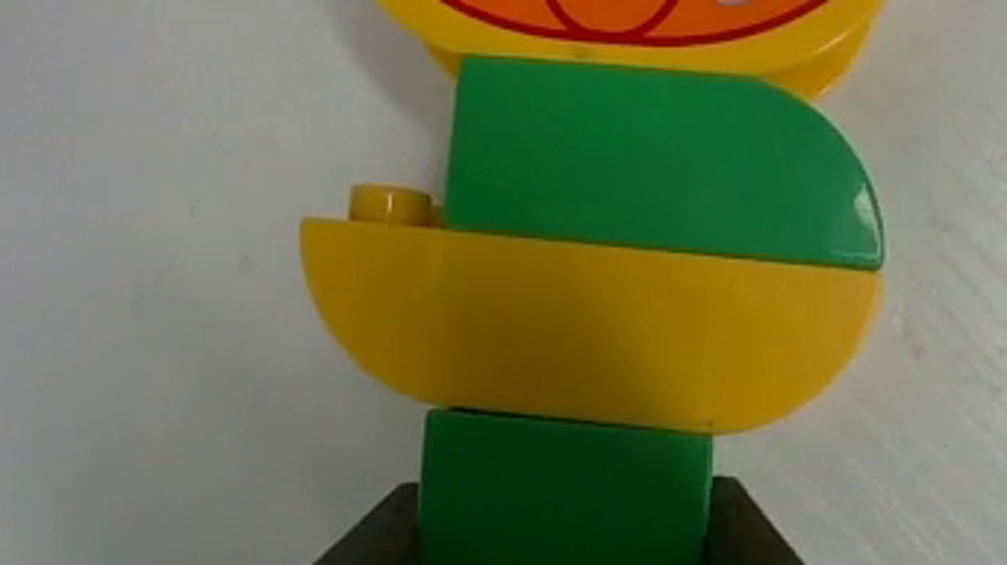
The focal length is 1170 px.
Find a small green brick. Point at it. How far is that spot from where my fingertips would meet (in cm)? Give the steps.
Where the fingertips would meet: at (571, 506), depth ~ 14.9 cm
Small green brick: at (563, 484), depth ~ 12.7 cm
Forward = object depth - fingertip depth = 12.7 - 14.9 = -2.2 cm
Right of the fingertips ~ 0.0 cm
Down from the fingertips ~ -0.5 cm
Total distance = sqrt(forward**2 + right**2 + down**2) = sqrt((-2.2)**2 + 0.0**2 + (-0.5)**2) = 2.3 cm
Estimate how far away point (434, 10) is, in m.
0.125
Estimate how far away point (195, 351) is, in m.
0.169
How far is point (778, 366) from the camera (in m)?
0.124
